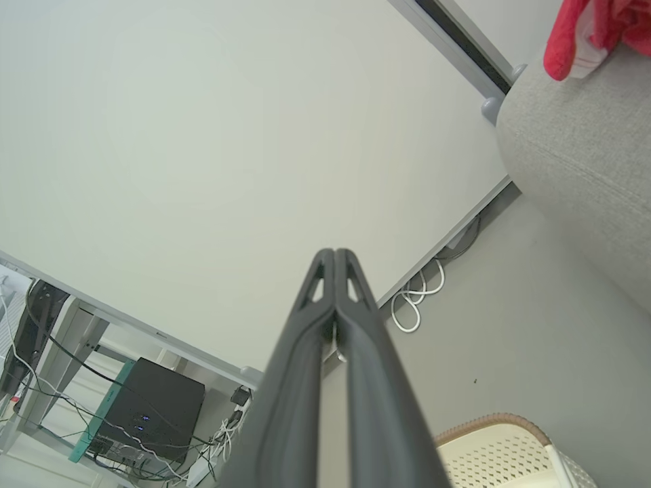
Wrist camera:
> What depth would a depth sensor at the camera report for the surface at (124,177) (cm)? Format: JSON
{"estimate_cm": 73.2}
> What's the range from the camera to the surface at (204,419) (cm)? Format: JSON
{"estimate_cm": 196.4}
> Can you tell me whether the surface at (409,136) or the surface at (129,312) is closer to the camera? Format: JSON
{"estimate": "surface at (409,136)"}
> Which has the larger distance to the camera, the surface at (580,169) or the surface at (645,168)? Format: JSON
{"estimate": "surface at (580,169)"}
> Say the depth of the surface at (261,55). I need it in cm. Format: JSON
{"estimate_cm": 62.0}
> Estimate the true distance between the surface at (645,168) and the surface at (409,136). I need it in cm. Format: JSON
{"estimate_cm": 52.4}
